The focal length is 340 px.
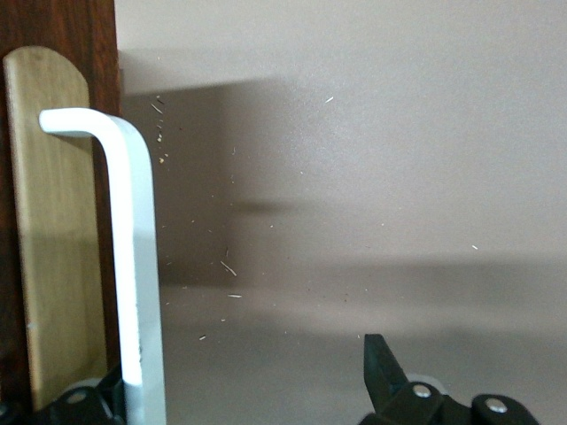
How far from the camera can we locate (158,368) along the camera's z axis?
0.117 m

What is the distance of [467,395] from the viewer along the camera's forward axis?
0.243 m

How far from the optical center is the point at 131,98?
0.932ft

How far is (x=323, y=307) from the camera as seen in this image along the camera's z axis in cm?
26.3

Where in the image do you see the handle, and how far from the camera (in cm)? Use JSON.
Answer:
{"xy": [132, 256], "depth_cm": 10.6}

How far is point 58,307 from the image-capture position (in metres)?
0.121

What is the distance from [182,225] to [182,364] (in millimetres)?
121

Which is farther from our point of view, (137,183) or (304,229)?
(304,229)

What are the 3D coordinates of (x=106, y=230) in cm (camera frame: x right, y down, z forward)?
(-7.5, 0.6, 14.3)

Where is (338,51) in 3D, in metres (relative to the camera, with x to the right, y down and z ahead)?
(0.037, -0.117, 0.242)

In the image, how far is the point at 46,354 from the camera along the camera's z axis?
0.384 ft

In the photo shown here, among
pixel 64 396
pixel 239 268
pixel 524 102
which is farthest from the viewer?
pixel 239 268

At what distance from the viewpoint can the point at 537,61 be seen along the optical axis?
213 mm

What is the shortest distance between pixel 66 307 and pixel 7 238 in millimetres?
31

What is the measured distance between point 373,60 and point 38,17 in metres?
0.191

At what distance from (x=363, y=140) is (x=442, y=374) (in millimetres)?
178

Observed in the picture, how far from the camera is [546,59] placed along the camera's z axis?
212 millimetres

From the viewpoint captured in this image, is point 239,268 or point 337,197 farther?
point 239,268
